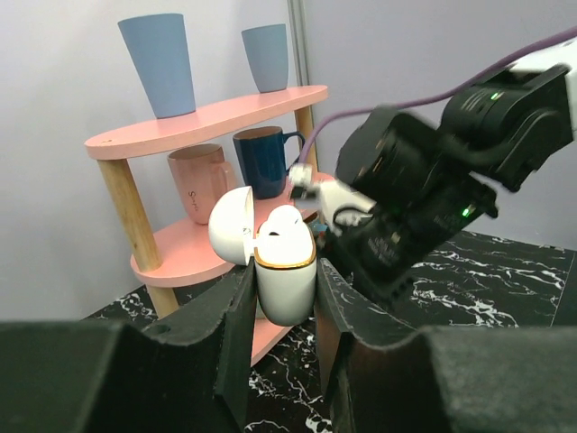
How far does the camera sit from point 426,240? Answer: Looks like 290 mm.
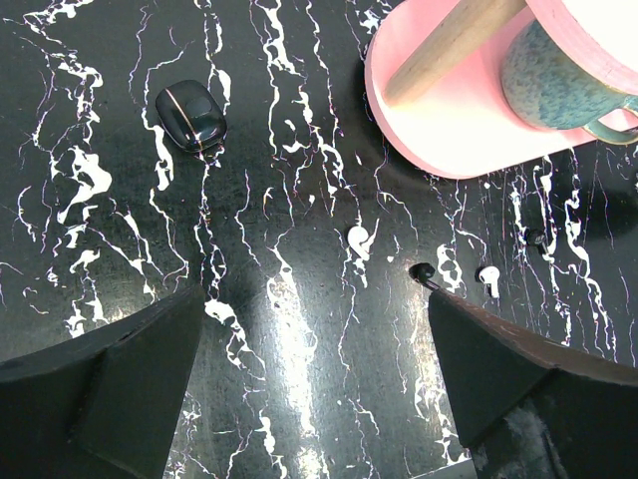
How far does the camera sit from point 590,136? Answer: Looks like 412 mm.
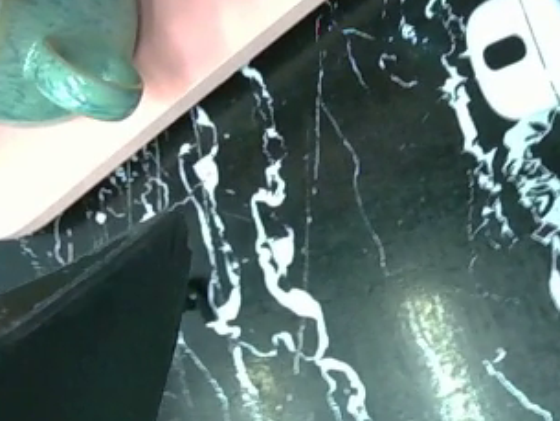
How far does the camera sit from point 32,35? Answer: Looks like 319 mm.
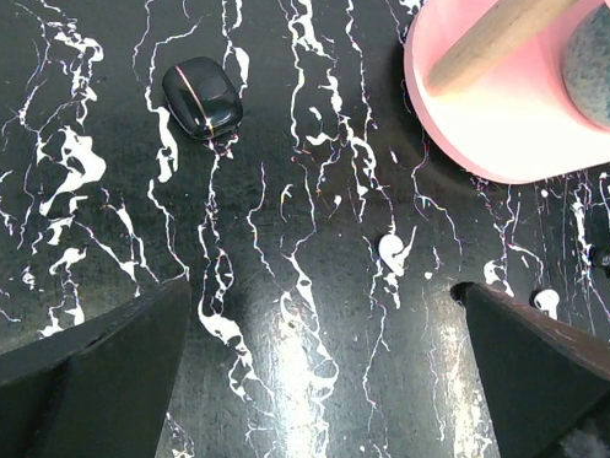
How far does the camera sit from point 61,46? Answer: Looks like 325 mm.
